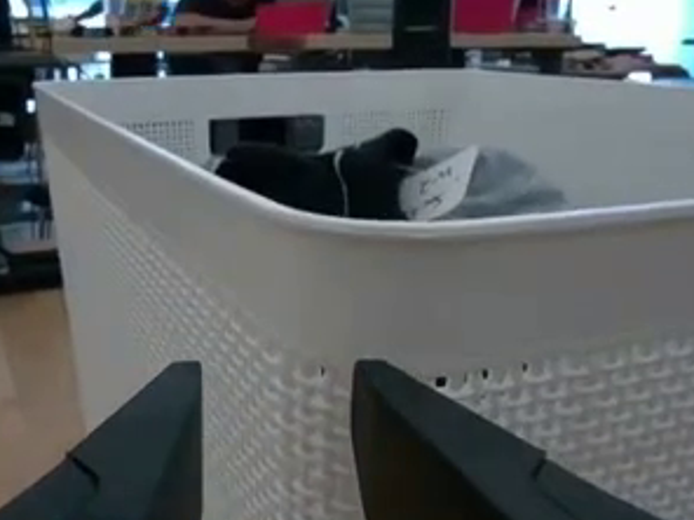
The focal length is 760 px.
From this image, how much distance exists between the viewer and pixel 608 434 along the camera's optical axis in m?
0.150

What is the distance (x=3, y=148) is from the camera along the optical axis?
0.539 m

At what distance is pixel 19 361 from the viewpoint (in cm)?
55.3

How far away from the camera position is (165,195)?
0.167 meters

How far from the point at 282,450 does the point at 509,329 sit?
43mm

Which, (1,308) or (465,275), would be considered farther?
(1,308)

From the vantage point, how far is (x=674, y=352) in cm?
15.1

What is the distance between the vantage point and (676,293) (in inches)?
5.74

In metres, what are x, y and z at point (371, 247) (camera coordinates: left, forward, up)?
(-0.003, 0.116, 0.002)

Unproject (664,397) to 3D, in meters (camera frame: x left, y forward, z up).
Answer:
(-0.057, 0.154, -0.025)

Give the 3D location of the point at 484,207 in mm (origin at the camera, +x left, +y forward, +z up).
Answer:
(-58, 350, 23)

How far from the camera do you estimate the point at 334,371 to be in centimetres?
12.4

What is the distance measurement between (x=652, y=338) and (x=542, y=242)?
34 millimetres

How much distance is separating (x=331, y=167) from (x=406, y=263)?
247 millimetres

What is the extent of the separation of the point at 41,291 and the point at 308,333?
2.131ft

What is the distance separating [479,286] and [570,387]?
30 mm

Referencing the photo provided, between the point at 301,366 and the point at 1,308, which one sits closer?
the point at 301,366

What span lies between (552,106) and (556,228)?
0.305m

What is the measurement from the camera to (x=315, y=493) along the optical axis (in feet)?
0.431

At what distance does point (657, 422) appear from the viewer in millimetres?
155
